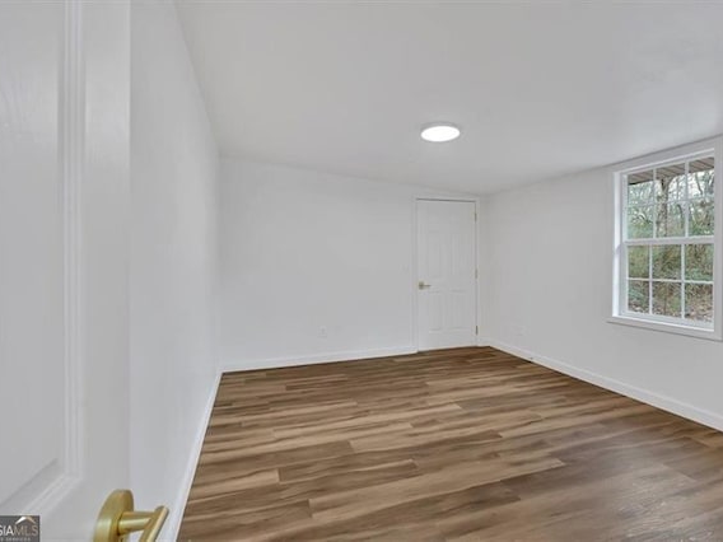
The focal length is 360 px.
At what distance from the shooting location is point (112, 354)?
1.70 ft

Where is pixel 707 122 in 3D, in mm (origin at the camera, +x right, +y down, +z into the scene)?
(2297, -985, 2336)

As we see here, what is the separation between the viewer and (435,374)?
12.6 feet

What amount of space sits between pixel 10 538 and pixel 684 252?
387 centimetres

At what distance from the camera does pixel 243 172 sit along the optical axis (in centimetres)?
400

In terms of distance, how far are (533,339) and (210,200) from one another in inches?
150

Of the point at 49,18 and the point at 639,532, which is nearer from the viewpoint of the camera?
the point at 49,18

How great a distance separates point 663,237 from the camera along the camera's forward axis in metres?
2.99

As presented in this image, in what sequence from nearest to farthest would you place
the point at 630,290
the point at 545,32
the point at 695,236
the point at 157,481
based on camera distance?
the point at 157,481
the point at 545,32
the point at 695,236
the point at 630,290

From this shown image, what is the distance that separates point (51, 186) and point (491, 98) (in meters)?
2.36

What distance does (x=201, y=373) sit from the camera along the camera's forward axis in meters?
2.58

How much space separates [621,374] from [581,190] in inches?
71.8

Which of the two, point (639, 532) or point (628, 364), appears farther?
point (628, 364)

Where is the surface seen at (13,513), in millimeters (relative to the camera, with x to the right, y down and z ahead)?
(-313, 219, 328)

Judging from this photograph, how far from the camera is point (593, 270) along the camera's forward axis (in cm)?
348

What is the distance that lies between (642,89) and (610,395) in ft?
8.37

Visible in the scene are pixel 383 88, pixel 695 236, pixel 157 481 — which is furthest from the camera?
pixel 695 236

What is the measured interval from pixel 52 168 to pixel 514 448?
2663 millimetres

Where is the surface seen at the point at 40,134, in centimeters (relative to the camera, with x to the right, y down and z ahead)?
(-32, -14, 37)

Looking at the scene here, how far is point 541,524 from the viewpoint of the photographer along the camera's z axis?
165 centimetres

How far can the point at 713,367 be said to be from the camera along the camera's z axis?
101 inches

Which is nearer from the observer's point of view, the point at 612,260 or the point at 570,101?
the point at 570,101

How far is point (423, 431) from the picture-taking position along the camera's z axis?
2562 millimetres
